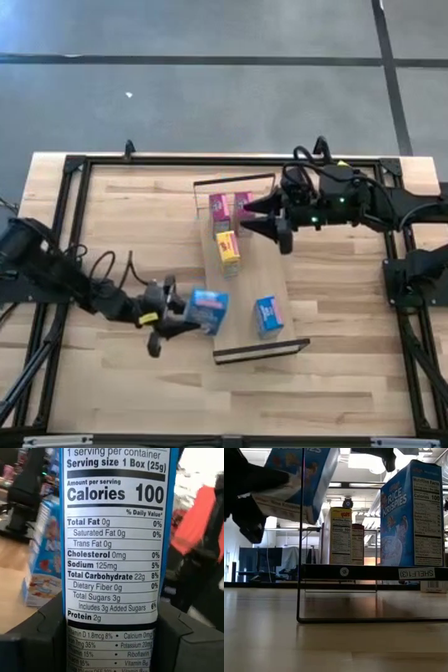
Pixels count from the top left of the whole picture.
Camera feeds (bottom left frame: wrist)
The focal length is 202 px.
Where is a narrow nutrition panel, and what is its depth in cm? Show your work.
Location: (114, 604)
Endpoints: (64, 560), (165, 560)
Span in the image = 165 - 64 = 101 px
Physical span: about 3.5 cm
Depth = focal length * physical span / span in the image = 202 * 3.5 / 101 = 7.0 cm
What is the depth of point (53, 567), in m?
0.232
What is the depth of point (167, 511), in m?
0.065
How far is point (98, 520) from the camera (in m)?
0.062
